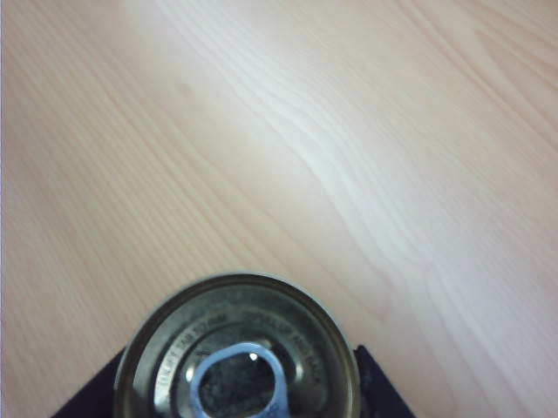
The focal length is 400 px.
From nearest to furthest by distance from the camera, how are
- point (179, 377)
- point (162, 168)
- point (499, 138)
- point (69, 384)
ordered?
point (179, 377), point (69, 384), point (162, 168), point (499, 138)

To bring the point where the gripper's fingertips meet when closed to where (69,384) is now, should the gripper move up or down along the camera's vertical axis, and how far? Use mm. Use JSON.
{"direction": "down", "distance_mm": 40}

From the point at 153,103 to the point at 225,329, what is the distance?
0.183 m

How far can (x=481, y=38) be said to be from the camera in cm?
27.4

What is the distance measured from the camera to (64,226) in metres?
0.203

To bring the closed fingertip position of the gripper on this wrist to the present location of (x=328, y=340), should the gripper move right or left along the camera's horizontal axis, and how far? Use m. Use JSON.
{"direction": "right", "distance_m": 0.019}

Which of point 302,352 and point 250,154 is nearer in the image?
point 302,352

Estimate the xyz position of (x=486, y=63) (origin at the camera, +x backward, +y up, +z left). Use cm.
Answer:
(-26.5, 9.6, -13.4)

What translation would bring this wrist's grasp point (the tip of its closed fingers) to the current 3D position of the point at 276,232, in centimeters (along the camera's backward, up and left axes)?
(-11.2, 2.4, -0.5)

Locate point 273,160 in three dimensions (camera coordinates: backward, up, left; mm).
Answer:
(-225, 27, 6)

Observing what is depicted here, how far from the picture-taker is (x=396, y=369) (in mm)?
183

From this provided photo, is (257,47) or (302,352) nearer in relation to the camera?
(302,352)

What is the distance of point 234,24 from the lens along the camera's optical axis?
0.875 ft

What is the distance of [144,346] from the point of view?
0.296 ft

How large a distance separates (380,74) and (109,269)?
7.77 inches

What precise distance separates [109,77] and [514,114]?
0.823ft

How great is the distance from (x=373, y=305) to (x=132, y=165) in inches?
5.82

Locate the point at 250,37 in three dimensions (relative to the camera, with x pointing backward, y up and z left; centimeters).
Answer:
(-26.3, 11.3, 2.2)

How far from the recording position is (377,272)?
0.661 feet

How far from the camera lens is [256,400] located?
8.8cm

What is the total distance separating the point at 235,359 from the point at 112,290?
124 mm

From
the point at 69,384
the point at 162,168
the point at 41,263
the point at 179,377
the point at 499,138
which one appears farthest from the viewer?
the point at 499,138

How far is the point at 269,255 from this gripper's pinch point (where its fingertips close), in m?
0.107

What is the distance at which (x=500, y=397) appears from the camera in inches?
7.09

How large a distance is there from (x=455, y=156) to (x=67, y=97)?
0.231m

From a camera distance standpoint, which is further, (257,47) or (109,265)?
(257,47)

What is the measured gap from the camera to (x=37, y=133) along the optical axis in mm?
224
